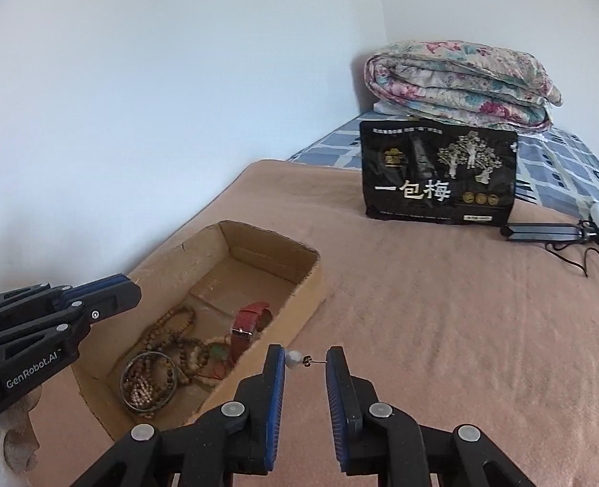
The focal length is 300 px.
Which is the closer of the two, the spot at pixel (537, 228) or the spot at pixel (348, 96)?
spot at pixel (537, 228)
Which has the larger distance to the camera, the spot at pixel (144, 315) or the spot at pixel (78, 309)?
spot at pixel (144, 315)
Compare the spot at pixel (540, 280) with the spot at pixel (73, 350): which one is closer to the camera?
spot at pixel (73, 350)
